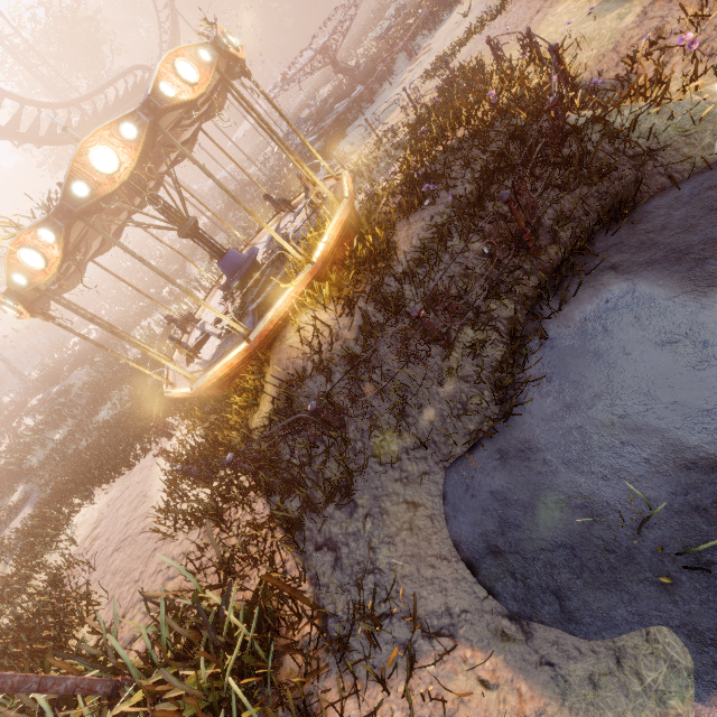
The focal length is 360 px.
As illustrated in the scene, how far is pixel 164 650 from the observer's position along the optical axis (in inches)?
171

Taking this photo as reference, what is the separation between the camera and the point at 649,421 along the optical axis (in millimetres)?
3557

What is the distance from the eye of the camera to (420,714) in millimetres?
2982

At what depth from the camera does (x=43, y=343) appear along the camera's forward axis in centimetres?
3853

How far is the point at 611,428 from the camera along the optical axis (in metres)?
3.75

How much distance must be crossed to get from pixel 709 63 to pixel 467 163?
357cm

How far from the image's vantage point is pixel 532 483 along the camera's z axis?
13.0ft

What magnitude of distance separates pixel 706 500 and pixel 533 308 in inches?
118

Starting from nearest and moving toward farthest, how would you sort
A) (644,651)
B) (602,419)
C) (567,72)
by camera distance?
(644,651)
(602,419)
(567,72)

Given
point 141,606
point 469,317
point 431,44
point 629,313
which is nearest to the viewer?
point 629,313

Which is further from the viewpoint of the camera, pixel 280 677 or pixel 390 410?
pixel 390 410

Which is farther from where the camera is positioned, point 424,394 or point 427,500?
point 424,394

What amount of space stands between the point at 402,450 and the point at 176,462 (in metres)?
5.93

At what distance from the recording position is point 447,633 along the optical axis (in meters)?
3.49

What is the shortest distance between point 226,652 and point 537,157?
811 cm

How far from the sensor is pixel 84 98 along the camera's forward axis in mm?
16984

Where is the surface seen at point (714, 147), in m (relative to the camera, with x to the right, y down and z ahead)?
(4.60, -2.73, 4.64)

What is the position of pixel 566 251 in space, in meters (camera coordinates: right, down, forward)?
(3.12, -1.61, 5.39)

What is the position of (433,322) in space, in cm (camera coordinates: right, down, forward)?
(112, -55, 540)

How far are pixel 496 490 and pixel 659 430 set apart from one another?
1.70 m

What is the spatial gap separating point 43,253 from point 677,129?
9594mm

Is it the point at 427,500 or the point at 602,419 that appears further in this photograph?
the point at 427,500

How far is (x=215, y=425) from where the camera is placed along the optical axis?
839 centimetres
